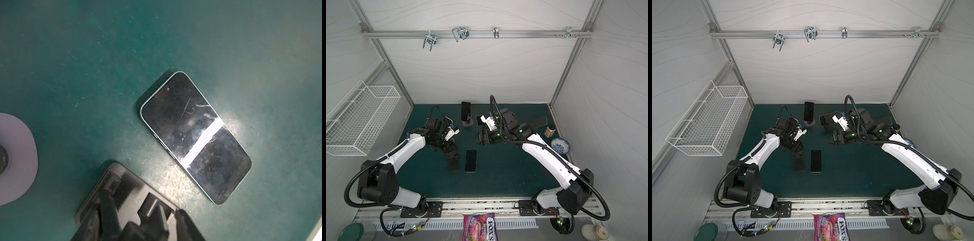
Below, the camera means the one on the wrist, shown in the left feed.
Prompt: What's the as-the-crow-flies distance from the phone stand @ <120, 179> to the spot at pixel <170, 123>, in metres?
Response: 0.080 meters

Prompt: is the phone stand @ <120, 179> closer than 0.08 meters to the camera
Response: nope

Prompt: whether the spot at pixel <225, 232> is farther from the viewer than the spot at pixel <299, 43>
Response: nope

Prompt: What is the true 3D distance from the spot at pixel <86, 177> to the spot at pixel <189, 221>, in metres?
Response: 0.135 meters

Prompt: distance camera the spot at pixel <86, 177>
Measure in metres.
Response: 0.184 meters

